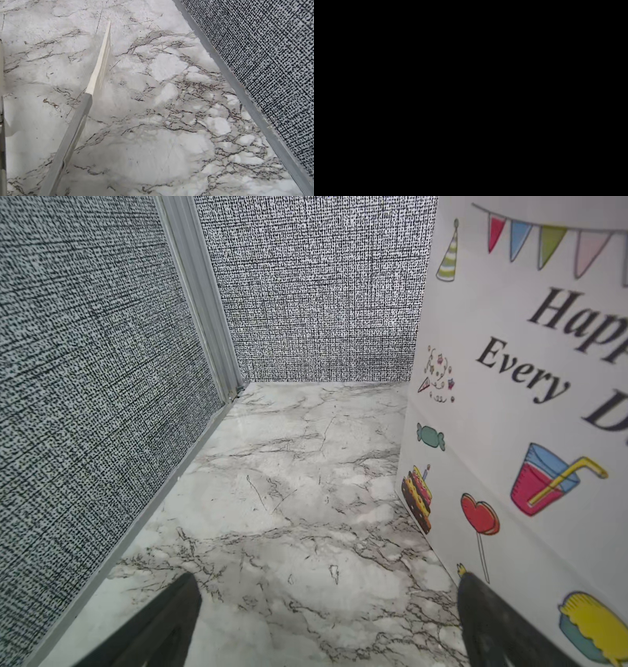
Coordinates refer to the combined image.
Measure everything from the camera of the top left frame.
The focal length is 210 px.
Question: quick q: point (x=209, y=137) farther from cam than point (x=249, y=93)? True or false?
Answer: false

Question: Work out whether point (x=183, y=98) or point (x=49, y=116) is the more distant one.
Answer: point (x=183, y=98)

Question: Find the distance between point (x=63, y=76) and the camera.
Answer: ~24.3 cm

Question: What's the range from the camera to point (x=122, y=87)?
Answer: ~25.9 cm

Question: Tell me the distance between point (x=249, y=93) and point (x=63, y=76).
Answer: ~29.3 cm

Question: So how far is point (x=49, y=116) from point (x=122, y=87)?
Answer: ~9.0 cm

